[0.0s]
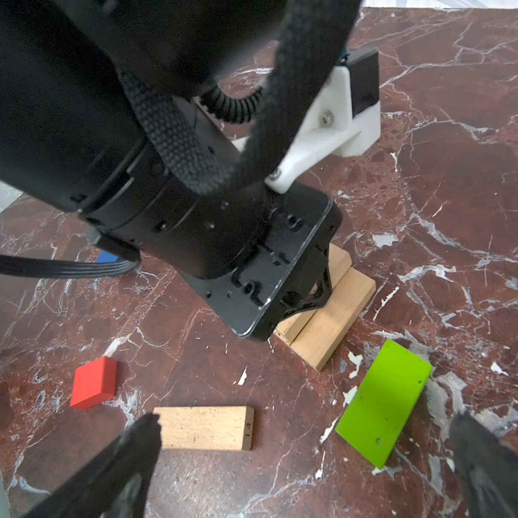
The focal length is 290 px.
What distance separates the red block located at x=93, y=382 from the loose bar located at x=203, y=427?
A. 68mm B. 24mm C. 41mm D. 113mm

D.

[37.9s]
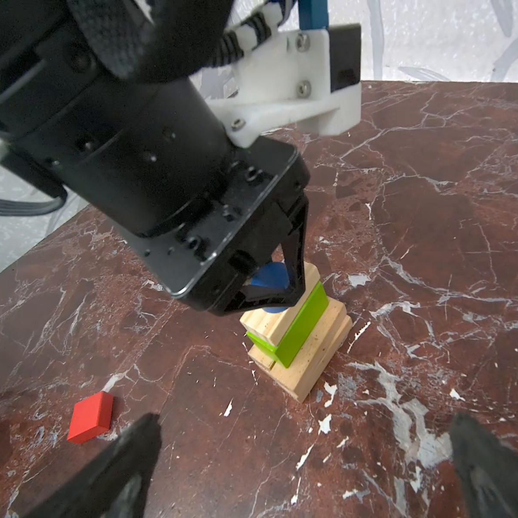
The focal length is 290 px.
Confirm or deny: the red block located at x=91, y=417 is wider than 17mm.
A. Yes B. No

A.

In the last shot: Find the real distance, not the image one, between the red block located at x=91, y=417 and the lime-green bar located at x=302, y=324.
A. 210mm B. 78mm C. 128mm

A.

